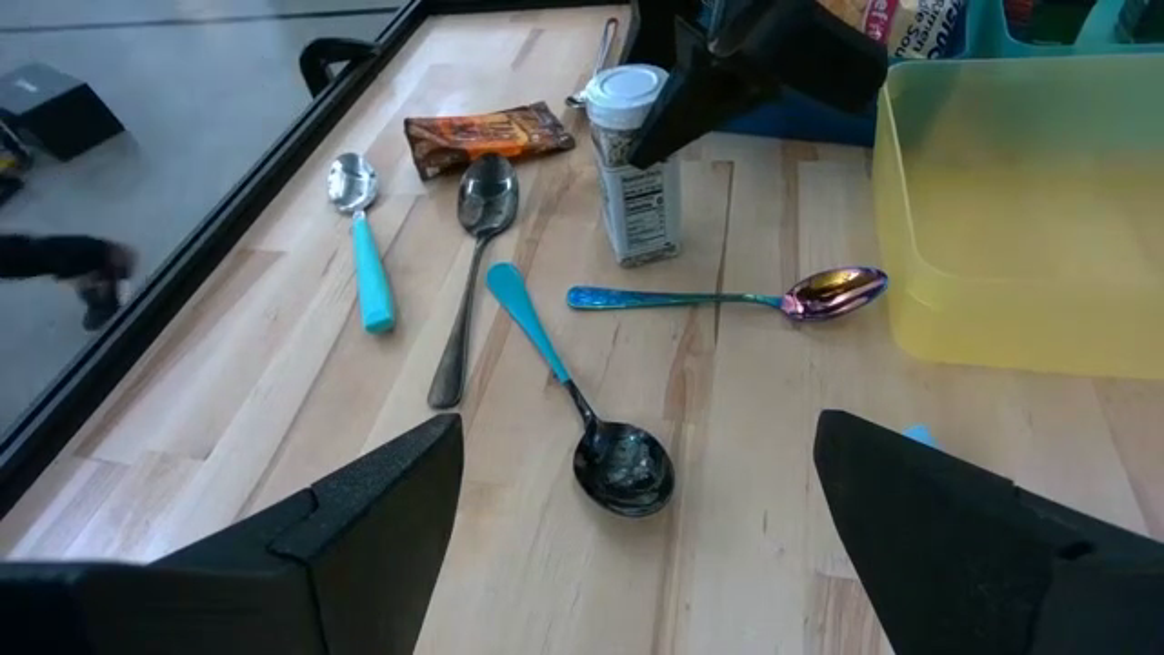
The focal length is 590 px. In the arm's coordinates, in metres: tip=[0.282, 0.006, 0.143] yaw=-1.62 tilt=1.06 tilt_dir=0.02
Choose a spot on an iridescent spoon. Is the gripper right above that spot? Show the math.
Iridescent spoon: at (746, 297)
Going straight down, the gripper lands at: (669, 644)
Gap right in the image ≈ 0.059 m
Gap up in the image ≈ 0.176 m
Image right, in the arm's axes = (cos(yaw), sin(yaw)) = (cos(-1.62), sin(-1.62)) = (-0.049, -0.999)
Image up, in the arm's axes = (-sin(yaw), cos(yaw)) = (0.999, -0.049)
Move = gap right × image right + gap up × image up = 0.059 × (-0.049, -0.999) + 0.176 × (0.999, -0.049) = (0.173, -0.068) m
Target = tip + move = (0.282, 0.006) + (0.173, -0.068) = (0.455, -0.062) m
Length of the move = √(0.173² + (-0.068)²) = 0.186 m
Lined up (within 0.02 m)? 0.186 ≥ 0.02, so no
